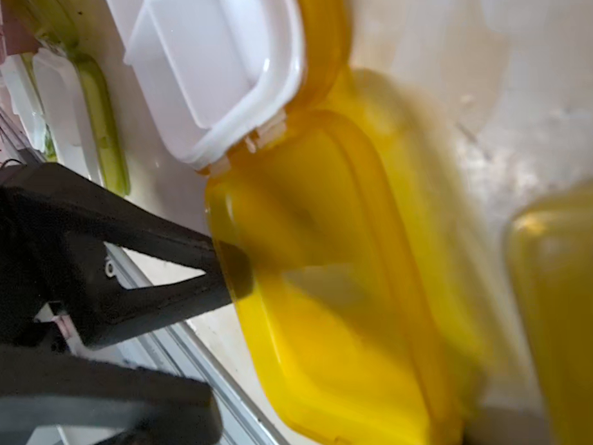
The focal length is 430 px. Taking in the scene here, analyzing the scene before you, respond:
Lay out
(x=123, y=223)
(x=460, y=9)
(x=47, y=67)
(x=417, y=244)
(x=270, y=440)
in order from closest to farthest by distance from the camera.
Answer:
(x=460, y=9), (x=417, y=244), (x=123, y=223), (x=270, y=440), (x=47, y=67)

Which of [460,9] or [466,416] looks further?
[466,416]

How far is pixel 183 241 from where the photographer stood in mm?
134

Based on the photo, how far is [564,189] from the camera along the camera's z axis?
6.3 cm

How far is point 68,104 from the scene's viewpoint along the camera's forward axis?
20.7 cm

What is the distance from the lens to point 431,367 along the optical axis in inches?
3.35

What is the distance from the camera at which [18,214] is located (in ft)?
0.44

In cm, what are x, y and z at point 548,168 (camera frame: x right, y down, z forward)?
(3.6, -0.7, 6.3)

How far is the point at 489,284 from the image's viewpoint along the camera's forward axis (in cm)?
7.7

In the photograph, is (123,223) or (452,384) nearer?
(452,384)

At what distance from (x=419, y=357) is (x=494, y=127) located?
0.138ft

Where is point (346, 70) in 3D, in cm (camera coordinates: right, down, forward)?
(1.0, -2.7, 8.3)

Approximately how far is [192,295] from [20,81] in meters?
0.22

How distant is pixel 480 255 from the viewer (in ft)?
0.25

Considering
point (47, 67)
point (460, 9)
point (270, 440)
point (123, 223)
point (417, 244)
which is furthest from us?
point (47, 67)

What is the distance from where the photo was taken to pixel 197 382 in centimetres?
9.5

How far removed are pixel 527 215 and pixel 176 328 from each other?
0.20m

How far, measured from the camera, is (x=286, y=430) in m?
0.17

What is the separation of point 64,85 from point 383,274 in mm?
187

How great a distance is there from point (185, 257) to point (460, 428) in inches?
3.47

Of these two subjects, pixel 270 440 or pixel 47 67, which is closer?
pixel 270 440

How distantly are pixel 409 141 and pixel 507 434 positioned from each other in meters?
0.06

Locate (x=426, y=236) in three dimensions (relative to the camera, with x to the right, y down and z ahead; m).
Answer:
(0.025, 0.002, 0.084)
